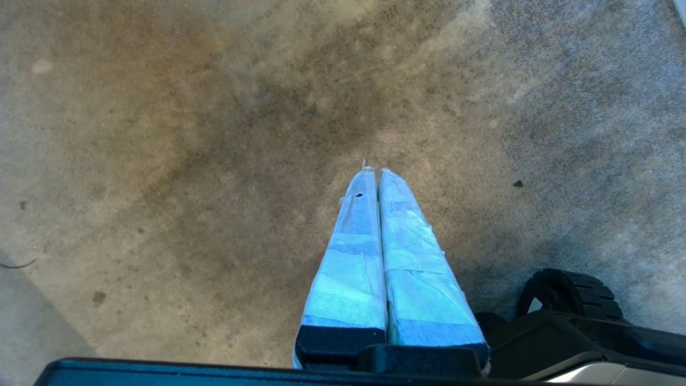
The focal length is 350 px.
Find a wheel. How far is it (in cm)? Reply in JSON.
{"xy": [563, 291], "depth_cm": 46.1}
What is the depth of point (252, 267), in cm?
53.3
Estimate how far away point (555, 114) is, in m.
0.480
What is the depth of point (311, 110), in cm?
47.9
